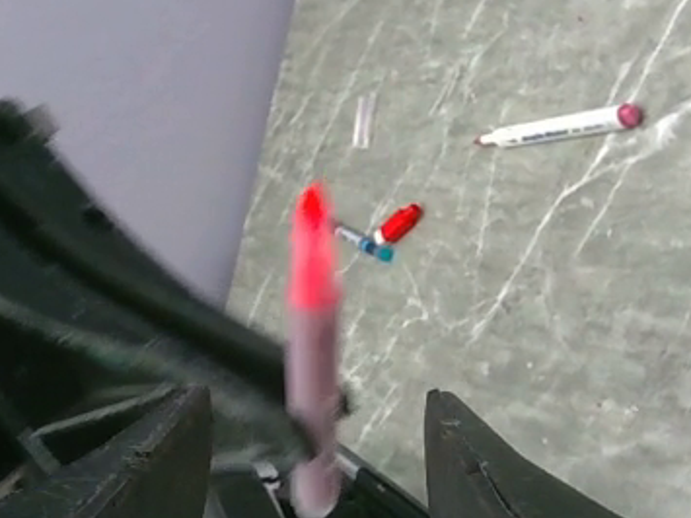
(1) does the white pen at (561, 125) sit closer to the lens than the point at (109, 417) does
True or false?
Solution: False.
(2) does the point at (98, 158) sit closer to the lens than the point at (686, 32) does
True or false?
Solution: False.
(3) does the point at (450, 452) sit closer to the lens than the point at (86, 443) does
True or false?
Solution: True.
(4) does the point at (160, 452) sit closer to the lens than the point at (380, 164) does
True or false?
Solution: True.
